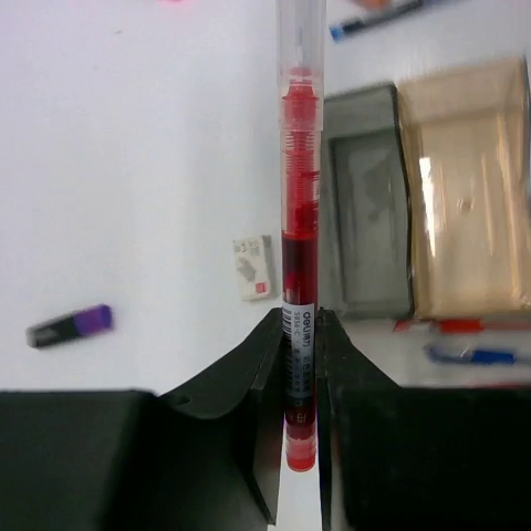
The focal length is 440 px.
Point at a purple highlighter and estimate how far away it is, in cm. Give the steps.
Pixel: (85, 323)
Endpoints: (66, 314), (73, 340)
Size in the image = √((73 - 66)² + (340 - 314)²) = 27 px
True size ≈ 2.7 cm
Distance = focal length × true size / size in the image = 440 × 2.7 / 27 = 44.0 cm
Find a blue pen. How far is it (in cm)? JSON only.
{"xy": [468, 356], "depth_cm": 33.4}
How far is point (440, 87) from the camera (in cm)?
30.6
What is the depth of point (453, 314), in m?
0.334
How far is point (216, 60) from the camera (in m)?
0.417
